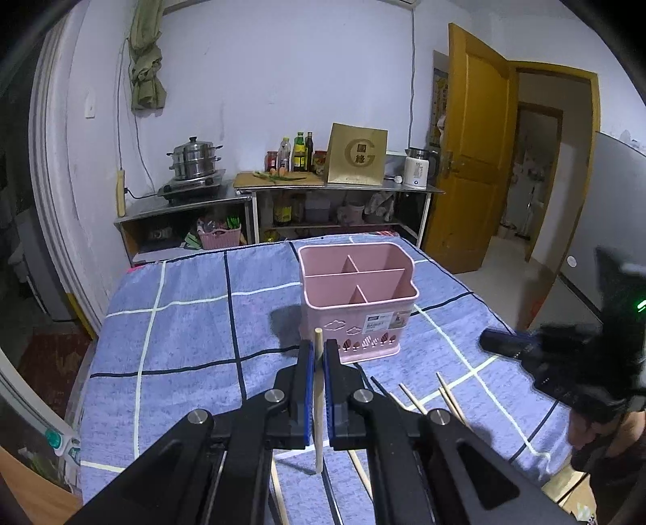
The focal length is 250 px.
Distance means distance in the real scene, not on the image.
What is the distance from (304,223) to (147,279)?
120.1 centimetres

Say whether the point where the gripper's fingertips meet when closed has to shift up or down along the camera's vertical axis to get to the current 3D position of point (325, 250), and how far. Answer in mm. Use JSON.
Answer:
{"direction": "up", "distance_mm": 78}

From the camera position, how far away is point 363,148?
1.085m

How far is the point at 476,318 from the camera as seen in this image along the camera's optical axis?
0.419 meters

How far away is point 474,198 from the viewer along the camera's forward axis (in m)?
1.504

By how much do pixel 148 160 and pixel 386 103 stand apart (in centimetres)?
163.4

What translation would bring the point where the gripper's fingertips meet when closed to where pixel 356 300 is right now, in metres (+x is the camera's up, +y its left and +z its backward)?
(0.011, -0.047, -0.194)

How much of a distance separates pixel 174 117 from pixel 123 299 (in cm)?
133.4

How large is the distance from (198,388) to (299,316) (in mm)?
204

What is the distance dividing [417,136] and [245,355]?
1.881 m

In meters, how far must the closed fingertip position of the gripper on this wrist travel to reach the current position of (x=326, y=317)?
0.156

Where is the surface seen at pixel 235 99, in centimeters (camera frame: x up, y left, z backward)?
(111.0, 51.7, -113.7)

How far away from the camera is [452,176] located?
4.425ft

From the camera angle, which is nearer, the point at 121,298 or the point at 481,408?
the point at 481,408

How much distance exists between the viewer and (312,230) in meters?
1.635

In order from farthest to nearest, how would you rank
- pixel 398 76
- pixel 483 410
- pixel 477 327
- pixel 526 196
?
pixel 526 196, pixel 398 76, pixel 477 327, pixel 483 410

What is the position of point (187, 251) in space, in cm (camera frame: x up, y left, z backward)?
(16.6, 70.3, -117.5)

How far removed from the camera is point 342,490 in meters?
0.195

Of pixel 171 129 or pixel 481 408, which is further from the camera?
pixel 171 129

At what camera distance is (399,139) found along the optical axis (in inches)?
59.70

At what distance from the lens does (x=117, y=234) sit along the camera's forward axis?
3.029 feet

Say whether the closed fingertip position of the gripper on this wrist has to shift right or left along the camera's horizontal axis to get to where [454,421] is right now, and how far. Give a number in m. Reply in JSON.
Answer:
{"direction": "right", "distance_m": 0.041}

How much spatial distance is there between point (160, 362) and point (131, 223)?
1.121 metres

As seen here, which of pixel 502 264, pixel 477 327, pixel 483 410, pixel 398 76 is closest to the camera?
pixel 483 410

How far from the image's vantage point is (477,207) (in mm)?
1563

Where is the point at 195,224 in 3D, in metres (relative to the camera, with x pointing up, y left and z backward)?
(0.313, 0.676, -1.196)

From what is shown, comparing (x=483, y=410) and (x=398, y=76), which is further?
(x=398, y=76)
